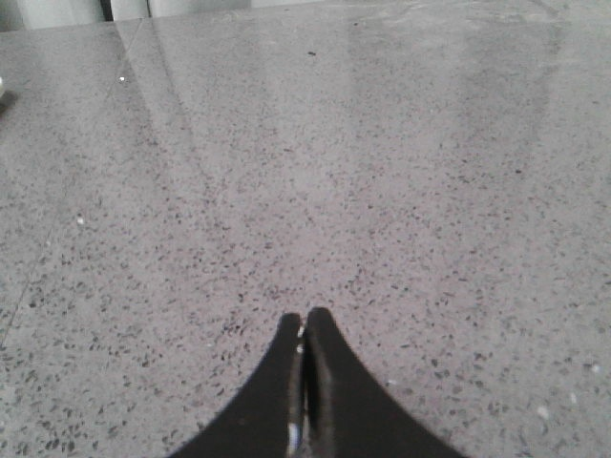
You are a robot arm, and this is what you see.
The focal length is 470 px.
Do you think the point at (92, 197) or the point at (98, 95) is closer to the camera? Reply in plain English.
=> The point at (92, 197) is in front.
What's the distance from my viewpoint to the point at (136, 342)? Reply in plain English.
=> About 6.7 in from the camera.
depth of the point at (206, 175)
Reply in plain English.
=> 10.3 in.
depth of the point at (427, 245)
Reply in plain English.
=> Roughly 8.0 in from the viewpoint.
Looking at this photo, is the point at (310, 119) or the point at (490, 28) farther from where the picture was taken? Reply in plain English.
=> That's the point at (490, 28).
Distance of the point at (310, 119) relative to the point at (427, 245)? Reply in plain English.
=> Around 5.6 in, point to point.
